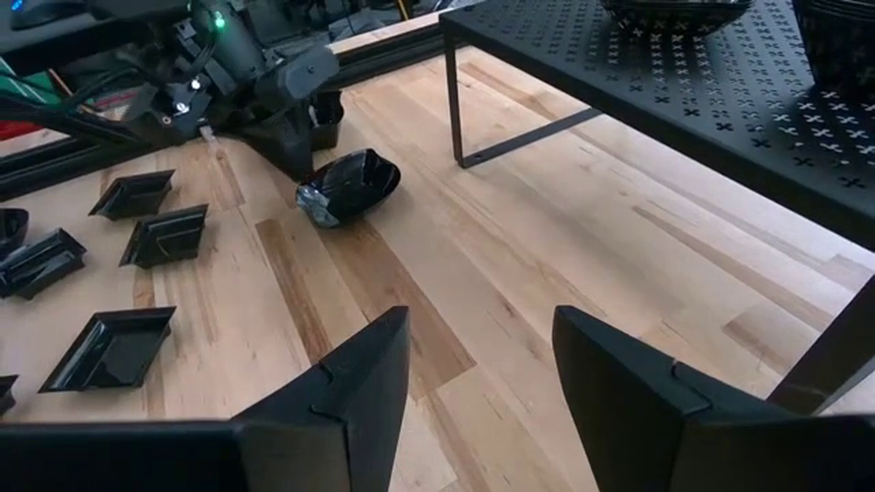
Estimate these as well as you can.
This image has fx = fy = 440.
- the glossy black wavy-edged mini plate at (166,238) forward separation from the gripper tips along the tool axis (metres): 0.264
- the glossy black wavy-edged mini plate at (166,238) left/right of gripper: left
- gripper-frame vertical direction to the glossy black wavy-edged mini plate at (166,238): down
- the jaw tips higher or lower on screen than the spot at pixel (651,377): higher
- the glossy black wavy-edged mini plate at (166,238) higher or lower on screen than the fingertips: higher
